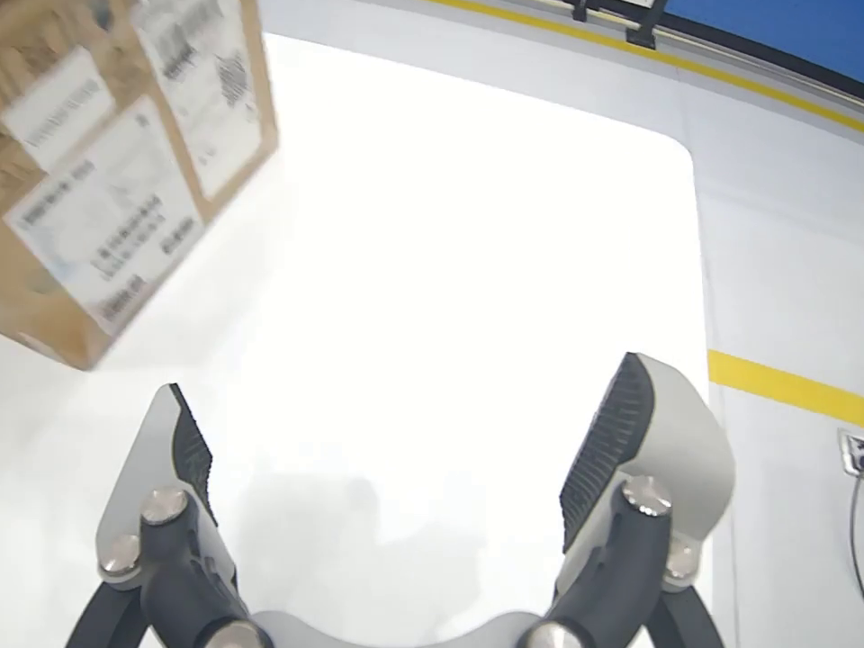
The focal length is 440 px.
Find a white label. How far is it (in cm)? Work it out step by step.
Pixel: (110, 223)
Opposite edges: (55, 277), (179, 169)
Span in pixels = sqrt((179 - 55)^2 + (277 - 169)^2) = 164 px
Physical span ≈ 9.1 cm
Depth = focal length * physical span / span in pixels = 440 * 9.1 / 164 = 24.4 cm
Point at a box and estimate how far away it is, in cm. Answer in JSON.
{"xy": [62, 102], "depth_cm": 17.7}
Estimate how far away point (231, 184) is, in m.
0.32
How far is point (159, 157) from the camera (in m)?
0.24
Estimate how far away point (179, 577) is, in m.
0.07
